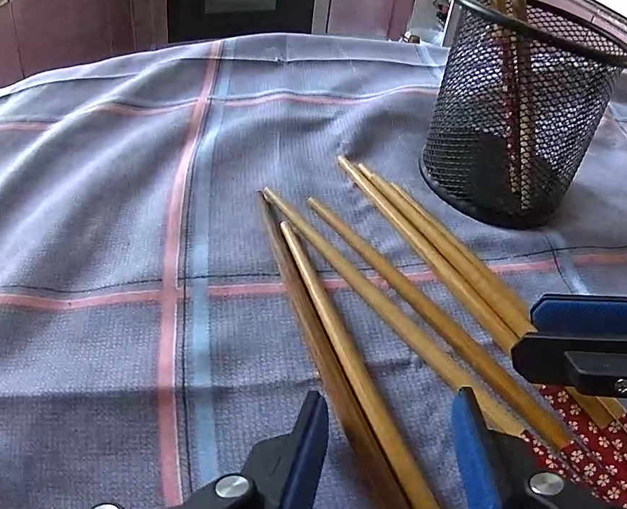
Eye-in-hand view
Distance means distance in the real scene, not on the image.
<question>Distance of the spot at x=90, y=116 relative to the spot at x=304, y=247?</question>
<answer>6.8 inches</answer>
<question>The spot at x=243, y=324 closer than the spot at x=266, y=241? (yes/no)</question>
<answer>Yes</answer>
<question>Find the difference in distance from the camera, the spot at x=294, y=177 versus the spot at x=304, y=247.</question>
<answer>1.3 inches</answer>
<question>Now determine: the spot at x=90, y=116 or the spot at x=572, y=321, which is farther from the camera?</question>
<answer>The spot at x=90, y=116</answer>
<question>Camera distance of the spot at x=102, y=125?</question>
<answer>9.4 inches</answer>
